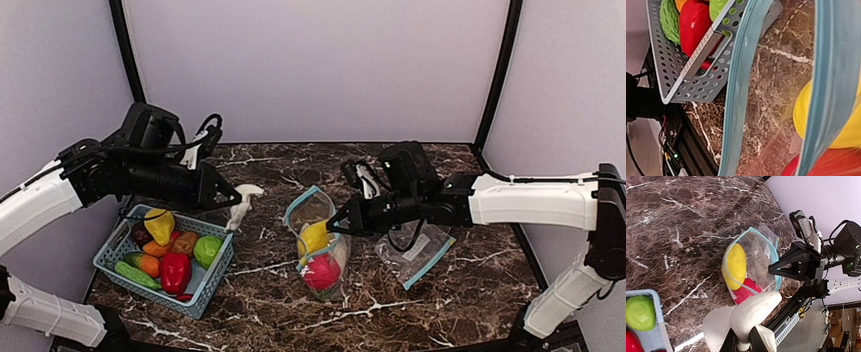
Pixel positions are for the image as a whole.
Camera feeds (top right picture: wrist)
Please tell me the depth of the spot at pixel (645, 151) as seen from the camera. I need it in mm. Don't use digits.
Answer:
six hundred forty-three millimetres
Find out if the spot at pixel (717, 47) is farther than 200 millimetres from the camera
Reply YES or NO.
Answer:
YES
What's the distance from my viewpoint to the spot at pixel (698, 57)? I need it in mm. Don't use digits.
Answer:
three hundred twenty-four millimetres
Of the spot at pixel (634, 21) and the spot at pixel (734, 25), which is a longer way from the camera?
Answer:
the spot at pixel (634, 21)
Estimate how far from the lens the spot at pixel (790, 131) is. I need it in mm. Don't use digits.
Answer:
three hundred seven millimetres
I want to know how far the spot at pixel (641, 94) is from the camera. I need it in mm. Don't use digits.
Answer:
five hundred thirteen millimetres
